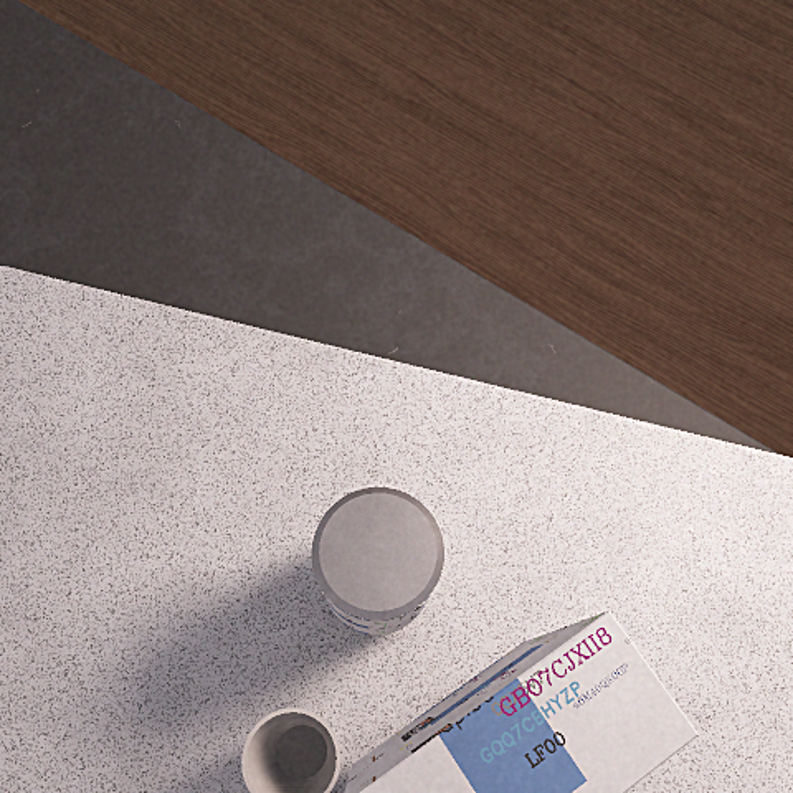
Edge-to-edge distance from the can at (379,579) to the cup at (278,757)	49 millimetres
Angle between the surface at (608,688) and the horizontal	0°
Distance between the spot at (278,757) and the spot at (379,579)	158 millimetres
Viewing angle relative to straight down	18°
